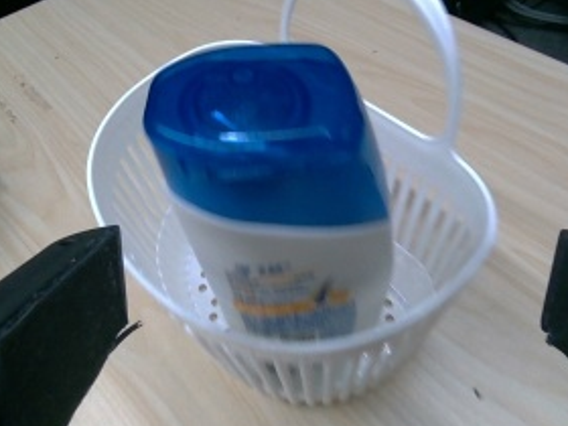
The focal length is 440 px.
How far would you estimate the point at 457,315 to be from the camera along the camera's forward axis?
0.23 metres

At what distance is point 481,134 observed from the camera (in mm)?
301

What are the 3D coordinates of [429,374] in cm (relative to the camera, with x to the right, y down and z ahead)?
(7.1, 7.9, 21.4)

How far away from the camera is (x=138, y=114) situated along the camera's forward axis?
0.20 metres

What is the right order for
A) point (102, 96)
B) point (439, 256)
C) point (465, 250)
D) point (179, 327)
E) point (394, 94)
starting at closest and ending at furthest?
point (465, 250) → point (439, 256) → point (179, 327) → point (394, 94) → point (102, 96)

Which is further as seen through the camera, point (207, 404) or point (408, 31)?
point (408, 31)

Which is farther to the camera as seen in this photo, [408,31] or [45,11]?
[45,11]

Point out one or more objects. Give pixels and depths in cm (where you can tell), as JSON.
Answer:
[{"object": "white basket", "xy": [459, 220], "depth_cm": 16.7}, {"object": "bottle", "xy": [270, 199]}]

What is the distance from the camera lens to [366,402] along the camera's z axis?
20.9 centimetres

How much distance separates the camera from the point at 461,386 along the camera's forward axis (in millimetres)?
210

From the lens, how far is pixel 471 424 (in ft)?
0.66

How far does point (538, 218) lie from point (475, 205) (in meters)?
0.14

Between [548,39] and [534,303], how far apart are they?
151.3 centimetres

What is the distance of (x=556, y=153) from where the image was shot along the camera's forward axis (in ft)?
0.94

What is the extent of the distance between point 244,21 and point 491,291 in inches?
12.17

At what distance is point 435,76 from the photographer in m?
0.34

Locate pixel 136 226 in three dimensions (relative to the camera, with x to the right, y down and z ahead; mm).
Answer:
(-68, 6, 205)

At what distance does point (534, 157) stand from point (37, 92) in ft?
1.25
